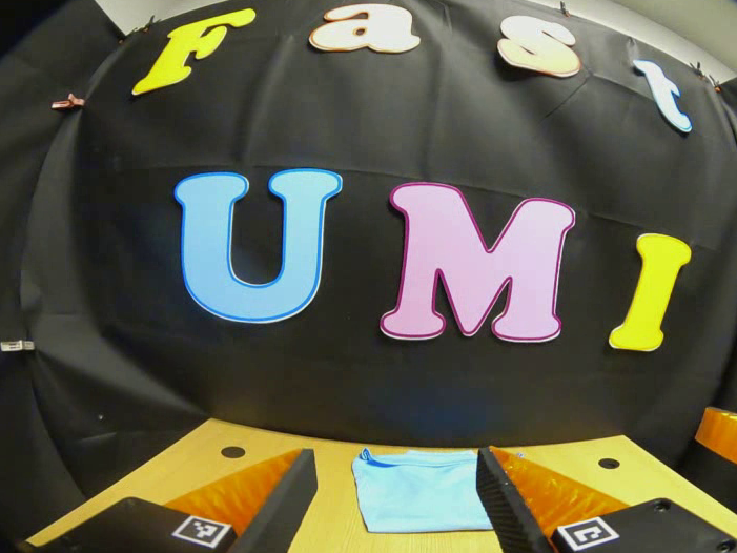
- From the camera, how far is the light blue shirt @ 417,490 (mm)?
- 477 millimeters
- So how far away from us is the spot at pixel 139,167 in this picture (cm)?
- 59.3 centimeters
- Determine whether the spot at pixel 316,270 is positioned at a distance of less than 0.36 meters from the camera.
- no
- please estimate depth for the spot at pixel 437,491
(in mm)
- 469 millimeters
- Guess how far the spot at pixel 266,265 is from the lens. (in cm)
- 59.3 centimeters
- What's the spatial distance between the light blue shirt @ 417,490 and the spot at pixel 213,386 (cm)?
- 49.6 centimeters
